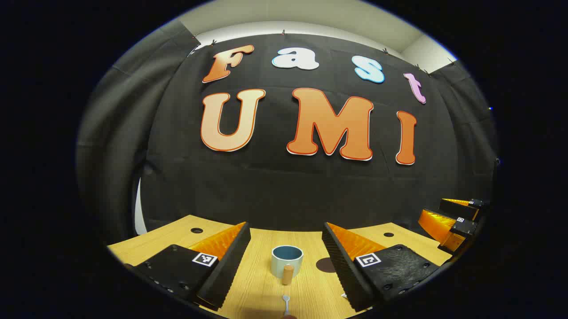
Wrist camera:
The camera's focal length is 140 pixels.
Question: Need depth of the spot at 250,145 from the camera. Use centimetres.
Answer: 55.4

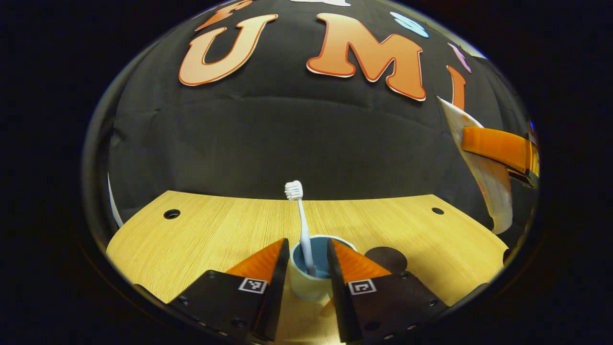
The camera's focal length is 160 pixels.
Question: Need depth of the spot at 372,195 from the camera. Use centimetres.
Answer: 48.6

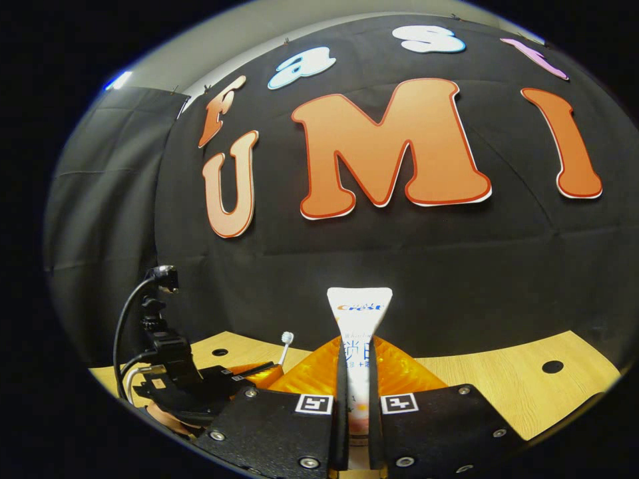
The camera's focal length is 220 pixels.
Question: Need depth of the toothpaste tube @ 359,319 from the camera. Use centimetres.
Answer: 14.5

